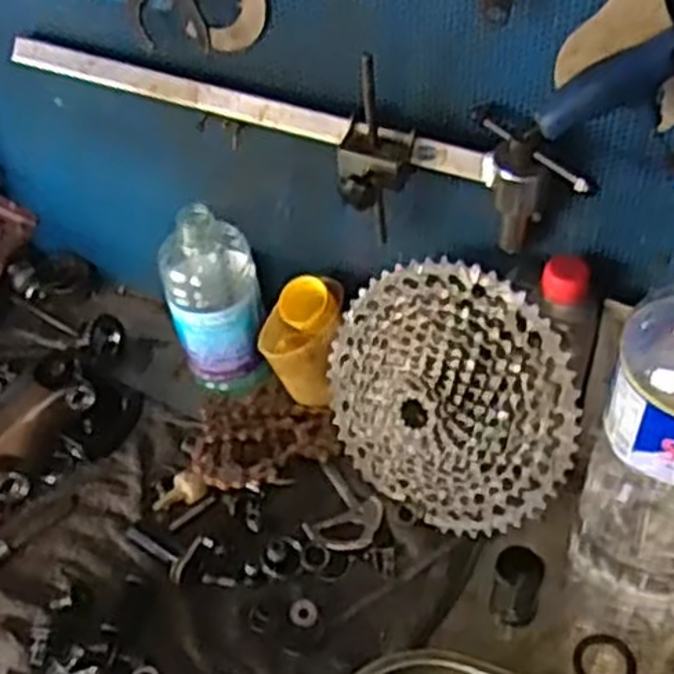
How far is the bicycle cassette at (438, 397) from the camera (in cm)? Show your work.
Opposite edges: (456, 261), (456, 536)
Real size: about 19.4 cm
Apparent size = 536 - 261 = 275 px
Focal length: about 940 px
Depth = focal length * real size / apparent size = 940 * 19.4 / 275 = 66.3 cm
